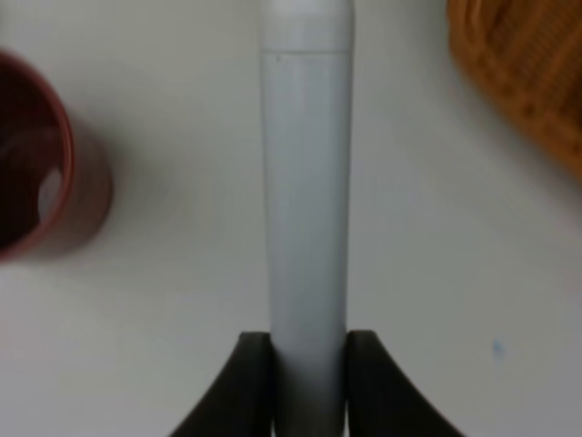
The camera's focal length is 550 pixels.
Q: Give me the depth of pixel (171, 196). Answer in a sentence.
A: From the lens, pixel (171, 196) is about 30.2 cm away.
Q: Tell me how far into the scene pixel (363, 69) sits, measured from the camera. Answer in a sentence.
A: The range from the camera to pixel (363, 69) is 31.2 cm.
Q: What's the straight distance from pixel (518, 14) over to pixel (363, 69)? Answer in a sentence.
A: The vector from pixel (518, 14) to pixel (363, 69) has a length of 8.9 cm.
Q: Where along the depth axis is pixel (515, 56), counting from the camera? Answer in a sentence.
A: From the lens, pixel (515, 56) is about 30.7 cm away.
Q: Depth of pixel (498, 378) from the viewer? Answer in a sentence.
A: Pixel (498, 378) sits 31.8 cm from the camera.
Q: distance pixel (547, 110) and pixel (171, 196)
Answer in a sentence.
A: Pixel (547, 110) and pixel (171, 196) sit about 20.6 cm from each other.
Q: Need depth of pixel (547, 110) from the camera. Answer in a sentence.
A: From where the picture was taken, pixel (547, 110) is about 29.2 cm away.
